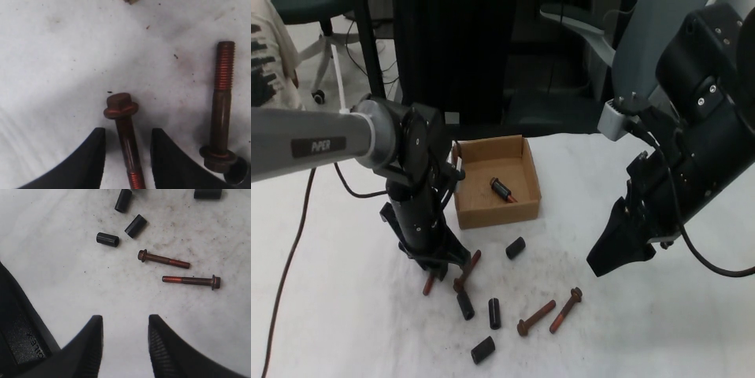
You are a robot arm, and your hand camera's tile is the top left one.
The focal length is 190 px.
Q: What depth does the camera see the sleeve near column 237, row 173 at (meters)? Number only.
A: 0.116
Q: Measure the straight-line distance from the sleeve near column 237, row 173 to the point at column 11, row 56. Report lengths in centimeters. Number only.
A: 15.0
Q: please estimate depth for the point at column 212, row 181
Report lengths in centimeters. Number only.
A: 6.7
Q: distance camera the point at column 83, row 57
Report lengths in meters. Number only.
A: 0.114
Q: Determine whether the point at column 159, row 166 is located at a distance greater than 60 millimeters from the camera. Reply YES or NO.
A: YES
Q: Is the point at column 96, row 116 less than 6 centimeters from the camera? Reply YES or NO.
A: NO
